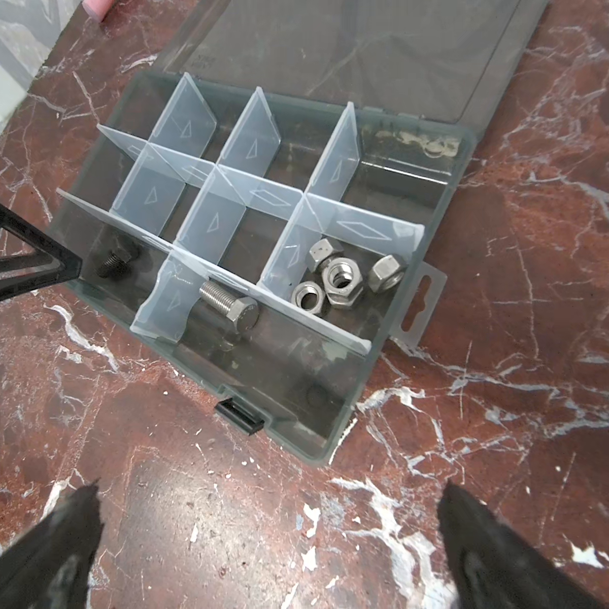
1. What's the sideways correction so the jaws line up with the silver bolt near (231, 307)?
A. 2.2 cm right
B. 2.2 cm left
B.
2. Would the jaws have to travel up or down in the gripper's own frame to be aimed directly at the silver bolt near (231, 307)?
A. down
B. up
A.
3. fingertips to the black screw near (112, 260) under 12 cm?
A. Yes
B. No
B.
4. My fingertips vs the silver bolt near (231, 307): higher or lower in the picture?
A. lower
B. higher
A.
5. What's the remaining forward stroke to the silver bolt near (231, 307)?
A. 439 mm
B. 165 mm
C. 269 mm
B.
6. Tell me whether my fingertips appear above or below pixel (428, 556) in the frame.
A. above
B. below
A.
